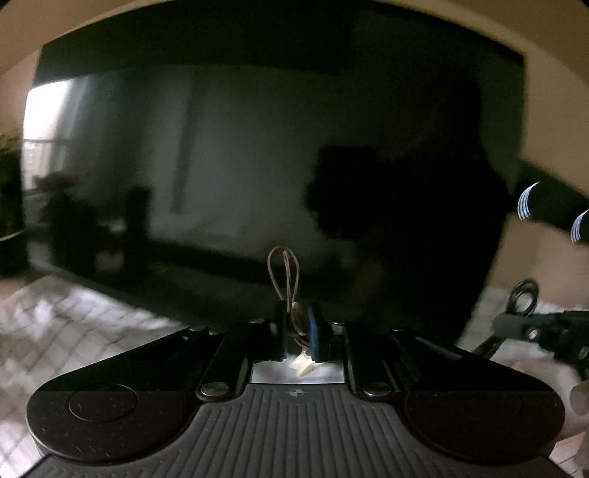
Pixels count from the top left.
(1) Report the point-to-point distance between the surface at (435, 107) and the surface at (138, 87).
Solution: 34.1cm
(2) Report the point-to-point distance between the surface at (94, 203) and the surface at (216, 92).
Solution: 23.3cm
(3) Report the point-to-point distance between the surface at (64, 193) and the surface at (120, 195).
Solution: 13.8cm
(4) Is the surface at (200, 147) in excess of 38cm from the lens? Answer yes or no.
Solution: no
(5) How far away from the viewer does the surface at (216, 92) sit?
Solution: 25.2cm
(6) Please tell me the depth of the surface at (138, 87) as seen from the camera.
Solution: 25.7cm
